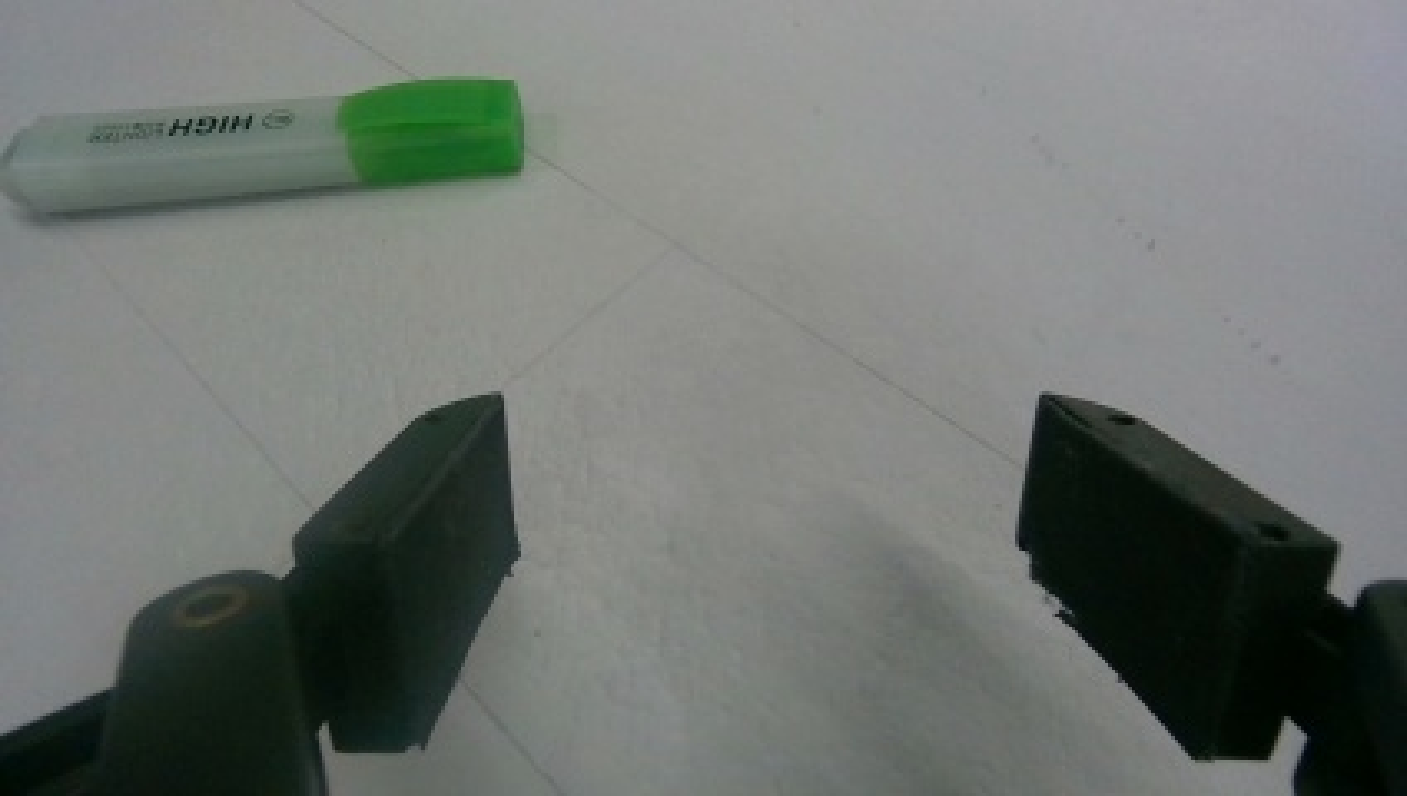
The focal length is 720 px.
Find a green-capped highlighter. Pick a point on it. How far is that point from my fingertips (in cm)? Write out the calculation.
Where the fingertips would meet: at (759, 439), depth ≈ 11.2 cm
Green-capped highlighter: at (263, 140), depth ≈ 17.0 cm
Ahead = object depth - fingertip depth = 17.0 - 11.2 = 5.8 cm
Right of the fingertips ≈ -11.3 cm
Down from the fingertips ≈ -6.7 cm
Distance = √(ahead² + right² + down²) = √(5.8² + (-11.3)² + (-6.7)²) = 14.4 cm
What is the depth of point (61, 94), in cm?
20.3
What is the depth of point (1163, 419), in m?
0.14
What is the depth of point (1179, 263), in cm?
16.4
